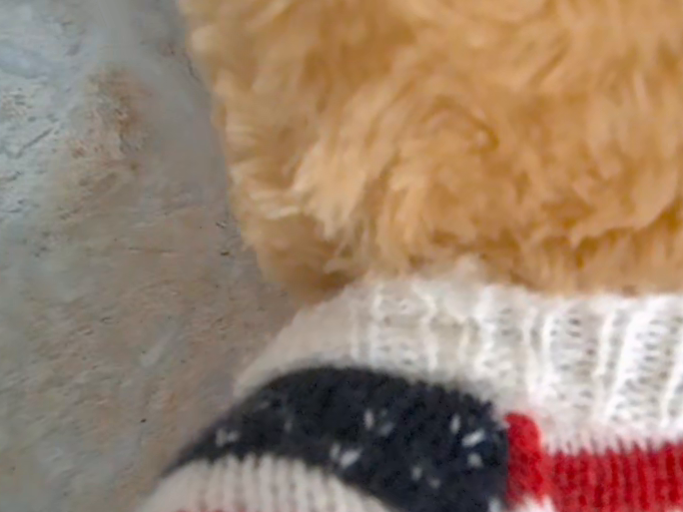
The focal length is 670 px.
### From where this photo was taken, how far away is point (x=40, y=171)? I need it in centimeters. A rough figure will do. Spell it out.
fifteen centimetres

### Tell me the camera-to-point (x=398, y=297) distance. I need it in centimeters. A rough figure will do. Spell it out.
eight centimetres

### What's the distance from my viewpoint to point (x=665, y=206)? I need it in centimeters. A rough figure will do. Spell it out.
eight centimetres

